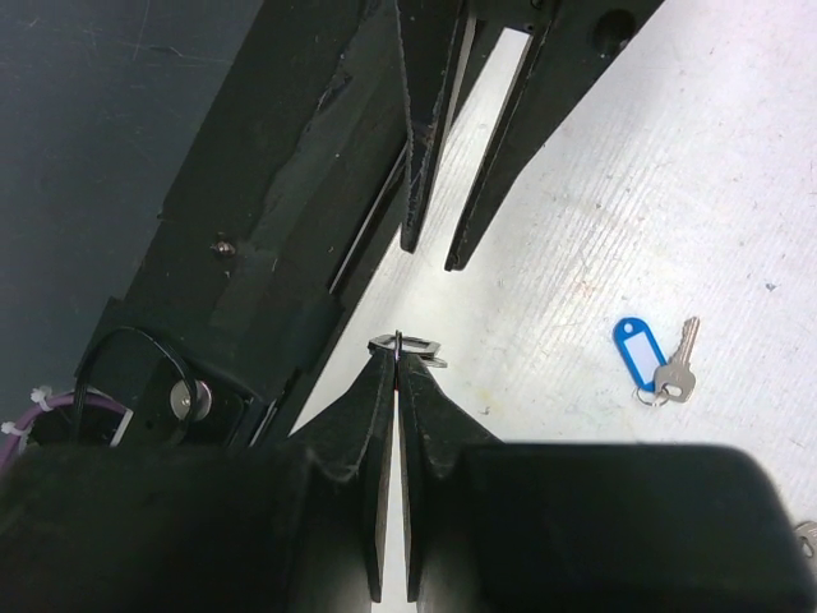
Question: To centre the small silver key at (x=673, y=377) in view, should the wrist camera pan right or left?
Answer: right

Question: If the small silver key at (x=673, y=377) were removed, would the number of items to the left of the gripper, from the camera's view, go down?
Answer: no

